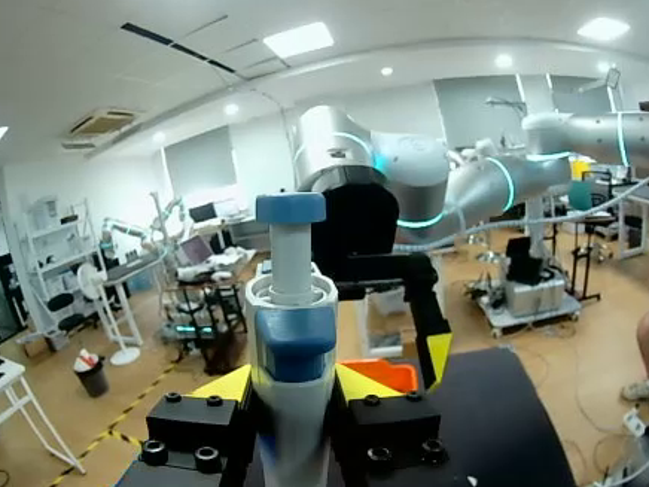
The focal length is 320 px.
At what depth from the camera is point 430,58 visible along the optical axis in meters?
3.532

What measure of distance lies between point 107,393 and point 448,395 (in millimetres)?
2508

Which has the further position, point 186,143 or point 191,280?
point 186,143

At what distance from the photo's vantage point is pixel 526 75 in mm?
4287

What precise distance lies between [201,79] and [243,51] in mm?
734

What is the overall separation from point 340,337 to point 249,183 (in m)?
3.905

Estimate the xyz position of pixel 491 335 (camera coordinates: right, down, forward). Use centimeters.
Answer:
(120.4, 64.0, 195.7)

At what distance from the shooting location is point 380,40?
116.60 inches

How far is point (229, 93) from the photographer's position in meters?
3.528

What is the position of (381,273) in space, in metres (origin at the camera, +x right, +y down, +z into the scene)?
(0.047, 0.024, 0.253)

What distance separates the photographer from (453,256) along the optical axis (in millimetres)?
3699

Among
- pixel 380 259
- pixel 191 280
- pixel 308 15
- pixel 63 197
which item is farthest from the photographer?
pixel 63 197

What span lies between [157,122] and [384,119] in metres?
3.553

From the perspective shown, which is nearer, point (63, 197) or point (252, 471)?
point (252, 471)

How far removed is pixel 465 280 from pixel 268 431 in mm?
3221

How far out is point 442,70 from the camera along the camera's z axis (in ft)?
13.537

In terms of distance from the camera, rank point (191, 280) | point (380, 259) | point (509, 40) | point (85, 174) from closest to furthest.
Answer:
point (380, 259), point (191, 280), point (509, 40), point (85, 174)

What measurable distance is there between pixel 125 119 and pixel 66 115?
988 mm

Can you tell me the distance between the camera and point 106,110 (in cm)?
278.4

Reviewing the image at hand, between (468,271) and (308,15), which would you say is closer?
(308,15)

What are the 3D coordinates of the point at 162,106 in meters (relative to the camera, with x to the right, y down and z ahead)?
(-2.067, -1.824, 3.472)

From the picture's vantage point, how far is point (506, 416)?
493 millimetres

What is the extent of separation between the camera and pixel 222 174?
18.480 feet
